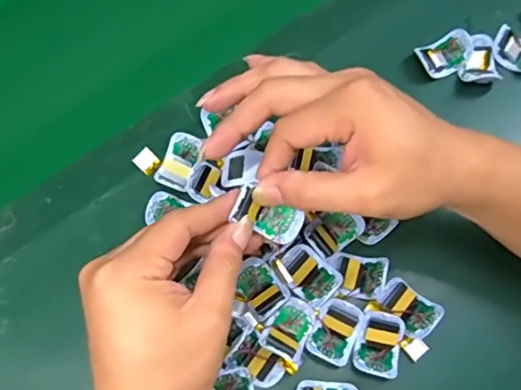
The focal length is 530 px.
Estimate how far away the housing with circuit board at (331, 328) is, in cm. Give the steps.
Opposite edges: (348, 302), (323, 361)
True span: about 4.4 cm
Span in pixels = sqrt((348 - 323)^2 + (361 - 302)^2) = 64 px
Depth = focal length * true span / span in pixels = 530 * 4.4 / 64 = 36.4 cm
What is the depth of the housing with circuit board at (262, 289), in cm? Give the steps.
Opposite edges: (243, 263), (282, 304)
True span: about 4.0 cm
Span in pixels = sqrt((282 - 243)^2 + (304 - 263)^2) = 57 px
Depth = focal length * true span / span in pixels = 530 * 4.0 / 57 = 37.2 cm
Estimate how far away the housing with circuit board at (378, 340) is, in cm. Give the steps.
Opposite edges: (384, 312), (373, 376)
True span: about 4.4 cm
Span in pixels = sqrt((384 - 373)^2 + (376 - 312)^2) = 65 px
Depth = focal length * true span / span in pixels = 530 * 4.4 / 65 = 35.9 cm
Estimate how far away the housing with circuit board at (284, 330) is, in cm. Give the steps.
Opposite edges: (303, 301), (279, 355)
True span: about 4.1 cm
Span in pixels = sqrt((303 - 279)^2 + (355 - 301)^2) = 59 px
Depth = focal length * true span / span in pixels = 530 * 4.1 / 59 = 36.8 cm
